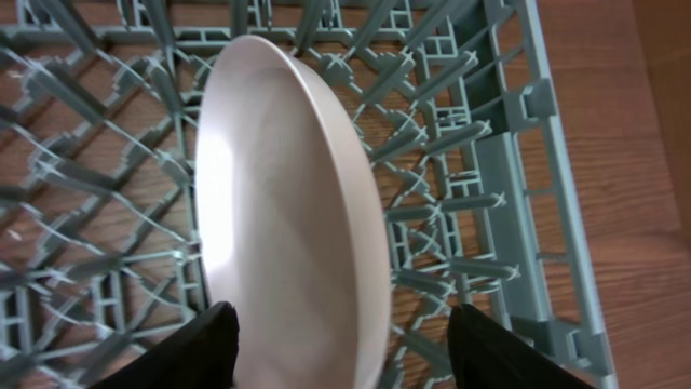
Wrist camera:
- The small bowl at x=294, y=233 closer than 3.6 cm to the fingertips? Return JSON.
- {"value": false}
